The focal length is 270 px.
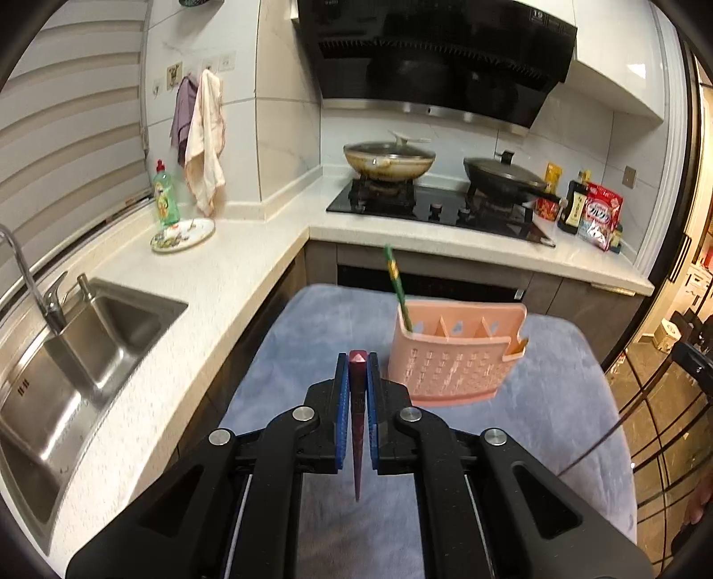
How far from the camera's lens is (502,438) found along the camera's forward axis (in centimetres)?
6.3

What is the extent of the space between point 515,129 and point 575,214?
0.438 meters

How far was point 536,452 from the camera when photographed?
0.294 metres

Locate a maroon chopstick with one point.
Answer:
(357, 428)

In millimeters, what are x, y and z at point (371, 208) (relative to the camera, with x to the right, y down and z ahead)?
(45, -256, 839)

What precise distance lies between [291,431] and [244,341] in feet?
1.450

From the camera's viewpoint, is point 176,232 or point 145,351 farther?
point 176,232

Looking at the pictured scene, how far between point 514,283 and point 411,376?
0.580 m

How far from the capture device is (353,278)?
2.723 ft

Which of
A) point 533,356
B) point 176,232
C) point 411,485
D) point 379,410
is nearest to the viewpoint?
point 379,410

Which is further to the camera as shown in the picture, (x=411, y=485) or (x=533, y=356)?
(x=533, y=356)

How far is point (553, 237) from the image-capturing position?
81.0cm

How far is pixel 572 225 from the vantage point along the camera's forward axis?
2.775 ft

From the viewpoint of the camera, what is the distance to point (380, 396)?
0.296 ft

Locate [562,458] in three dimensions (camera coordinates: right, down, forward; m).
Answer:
(0.318, 0.264, 0.274)

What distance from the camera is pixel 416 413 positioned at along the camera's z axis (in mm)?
78

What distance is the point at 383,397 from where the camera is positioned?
0.091 meters

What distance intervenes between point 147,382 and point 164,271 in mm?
326
